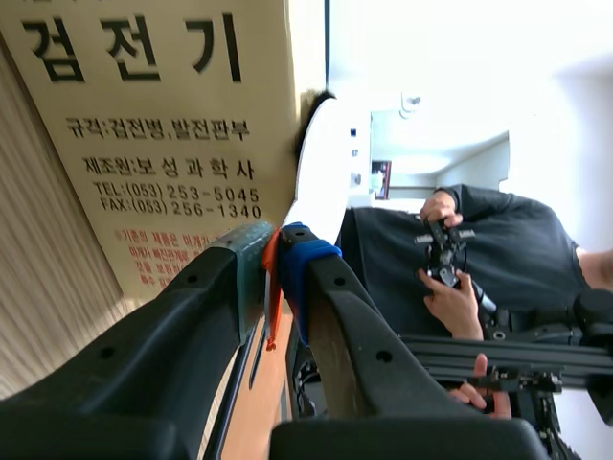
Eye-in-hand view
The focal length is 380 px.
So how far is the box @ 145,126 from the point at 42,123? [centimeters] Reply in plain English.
The box @ 145,126 and the point at 42,123 are 4.5 centimeters apart.
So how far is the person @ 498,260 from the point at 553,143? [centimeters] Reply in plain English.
The person @ 498,260 and the point at 553,143 are 181.3 centimeters apart.
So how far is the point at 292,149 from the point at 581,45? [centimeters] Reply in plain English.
The point at 292,149 and the point at 581,45 are 243.4 centimeters apart.
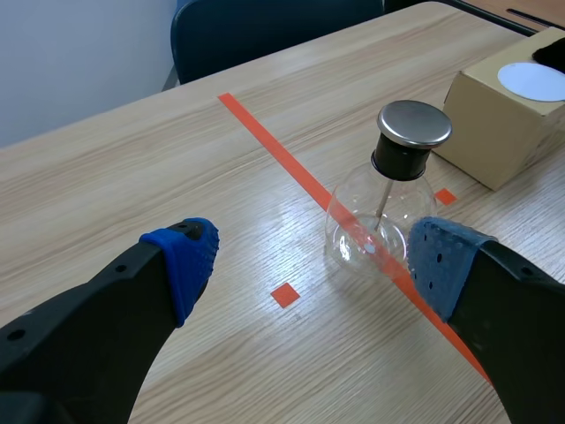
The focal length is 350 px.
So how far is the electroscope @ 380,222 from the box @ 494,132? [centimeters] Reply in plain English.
The electroscope @ 380,222 and the box @ 494,132 are 18.8 centimeters apart.
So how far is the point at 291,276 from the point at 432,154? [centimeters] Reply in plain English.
The point at 291,276 and the point at 432,154 are 24.6 centimeters apart.
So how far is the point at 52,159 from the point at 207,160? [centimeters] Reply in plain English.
The point at 52,159 and the point at 207,160 are 20.5 centimeters apart.
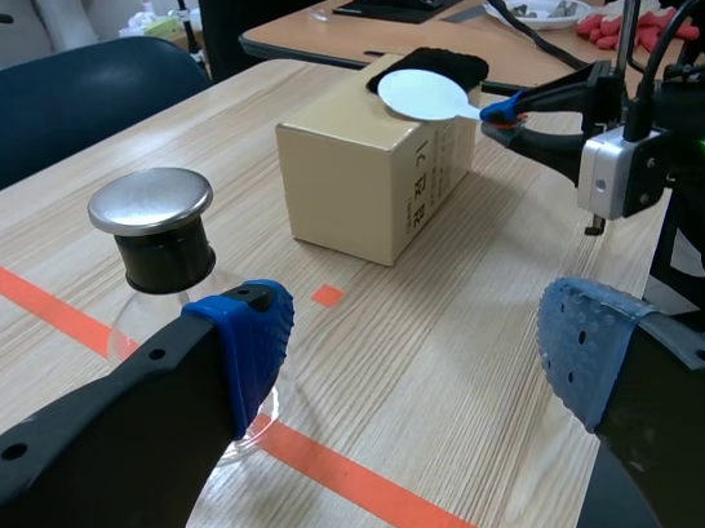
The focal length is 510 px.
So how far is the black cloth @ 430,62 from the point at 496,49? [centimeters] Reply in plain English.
The black cloth @ 430,62 and the point at 496,49 are 40.9 centimeters apart.
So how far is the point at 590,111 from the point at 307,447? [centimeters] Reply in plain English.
The point at 590,111 and the point at 307,447 are 26.7 centimeters apart.
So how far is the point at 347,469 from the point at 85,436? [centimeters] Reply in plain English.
The point at 347,469 and the point at 85,436 are 22.7 centimeters apart.
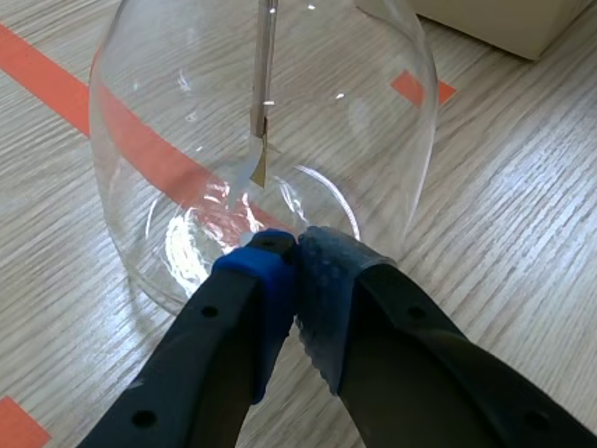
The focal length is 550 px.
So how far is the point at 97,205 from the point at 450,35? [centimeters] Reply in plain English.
The point at 97,205 and the point at 450,35 are 19.3 centimeters apart.
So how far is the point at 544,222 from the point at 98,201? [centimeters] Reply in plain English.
The point at 544,222 and the point at 98,201 are 16.4 centimeters apart.
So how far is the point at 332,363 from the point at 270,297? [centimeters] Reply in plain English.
The point at 332,363 and the point at 270,297 are 1.9 centimeters apart.
